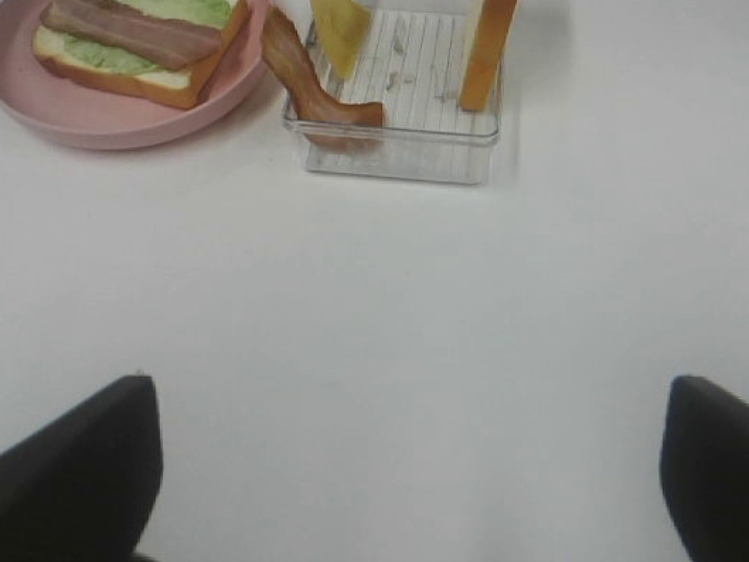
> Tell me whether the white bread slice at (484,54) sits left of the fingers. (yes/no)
No.
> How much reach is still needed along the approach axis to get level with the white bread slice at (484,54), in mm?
357 millimetres.
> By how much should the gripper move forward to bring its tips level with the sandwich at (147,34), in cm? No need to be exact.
40 centimetres.
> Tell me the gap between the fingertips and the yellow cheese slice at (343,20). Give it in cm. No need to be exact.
43 centimetres.
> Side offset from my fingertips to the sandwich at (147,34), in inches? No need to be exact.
Left: 7 inches.
